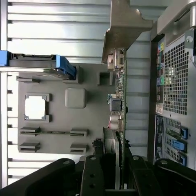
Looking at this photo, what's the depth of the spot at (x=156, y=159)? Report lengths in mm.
354 millimetres
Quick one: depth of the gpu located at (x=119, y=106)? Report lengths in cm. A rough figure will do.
14 centimetres
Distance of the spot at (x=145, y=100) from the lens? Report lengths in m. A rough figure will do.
0.37 metres
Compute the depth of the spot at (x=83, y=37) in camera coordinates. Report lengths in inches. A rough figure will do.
14 inches
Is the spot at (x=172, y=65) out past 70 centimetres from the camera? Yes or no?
no
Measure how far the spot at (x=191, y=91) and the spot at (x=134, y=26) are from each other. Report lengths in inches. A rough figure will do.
7 inches
